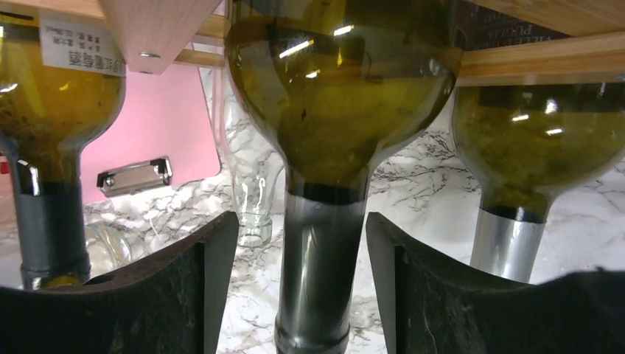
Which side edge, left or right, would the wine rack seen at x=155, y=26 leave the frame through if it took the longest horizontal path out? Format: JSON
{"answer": "right"}

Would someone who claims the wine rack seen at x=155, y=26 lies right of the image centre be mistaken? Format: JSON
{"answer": "yes"}

